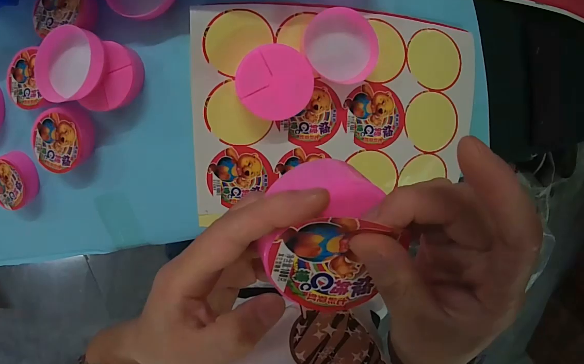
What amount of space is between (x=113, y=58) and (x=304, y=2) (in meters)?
0.174

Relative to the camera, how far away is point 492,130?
30.9 cm

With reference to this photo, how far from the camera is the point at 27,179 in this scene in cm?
24.9

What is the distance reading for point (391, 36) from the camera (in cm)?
26.7

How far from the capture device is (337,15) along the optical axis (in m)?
0.236

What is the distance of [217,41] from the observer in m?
0.244

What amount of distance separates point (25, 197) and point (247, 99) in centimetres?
26.0

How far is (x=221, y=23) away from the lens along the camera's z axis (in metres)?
0.238

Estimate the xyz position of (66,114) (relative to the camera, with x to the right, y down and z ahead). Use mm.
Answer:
(-203, -65, 230)

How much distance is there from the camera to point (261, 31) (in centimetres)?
25.2

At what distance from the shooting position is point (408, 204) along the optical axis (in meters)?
0.109

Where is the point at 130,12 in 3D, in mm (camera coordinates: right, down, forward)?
(-129, -145, 213)

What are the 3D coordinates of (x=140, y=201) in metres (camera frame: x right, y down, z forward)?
(-0.148, 0.019, 0.285)

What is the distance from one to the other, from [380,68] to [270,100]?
0.370 feet

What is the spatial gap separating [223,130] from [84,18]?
0.175 m

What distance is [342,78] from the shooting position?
0.272 m
